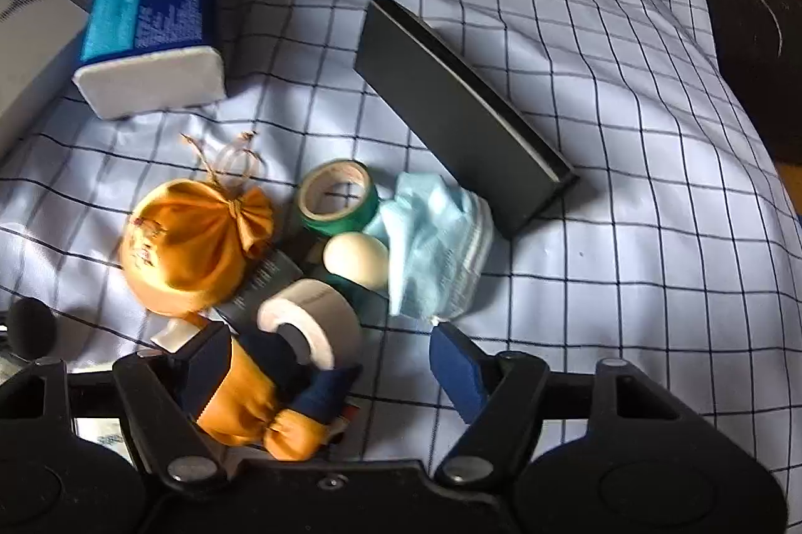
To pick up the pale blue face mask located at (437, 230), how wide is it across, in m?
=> 0.068 meters
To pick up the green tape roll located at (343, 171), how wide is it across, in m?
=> 0.047 meters
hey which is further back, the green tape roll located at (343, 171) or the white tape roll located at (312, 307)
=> the green tape roll
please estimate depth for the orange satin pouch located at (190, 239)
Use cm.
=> 23.6 centimeters
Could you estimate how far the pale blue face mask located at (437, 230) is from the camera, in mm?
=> 245 millimeters
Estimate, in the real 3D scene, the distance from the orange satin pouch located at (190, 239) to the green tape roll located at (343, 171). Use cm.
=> 10.2 centimeters
